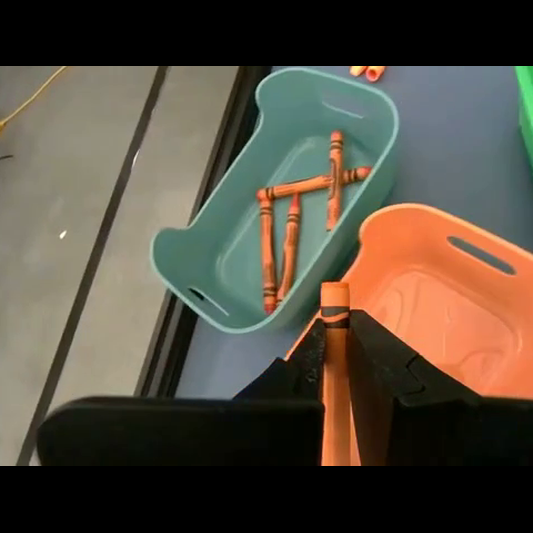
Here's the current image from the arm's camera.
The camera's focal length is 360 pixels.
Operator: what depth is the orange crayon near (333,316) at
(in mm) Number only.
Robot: 98
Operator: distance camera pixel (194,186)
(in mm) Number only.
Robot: 1472
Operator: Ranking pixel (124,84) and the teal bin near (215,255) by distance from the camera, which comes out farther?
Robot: pixel (124,84)
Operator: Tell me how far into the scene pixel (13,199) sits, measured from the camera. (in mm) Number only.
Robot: 2007
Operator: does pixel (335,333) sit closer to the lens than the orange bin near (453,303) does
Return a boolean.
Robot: True
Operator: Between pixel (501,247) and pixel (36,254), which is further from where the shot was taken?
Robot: pixel (36,254)
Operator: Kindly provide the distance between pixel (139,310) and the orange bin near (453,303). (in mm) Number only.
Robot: 1359
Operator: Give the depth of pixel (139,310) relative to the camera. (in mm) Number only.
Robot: 1409
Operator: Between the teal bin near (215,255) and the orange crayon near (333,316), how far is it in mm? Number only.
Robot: 178
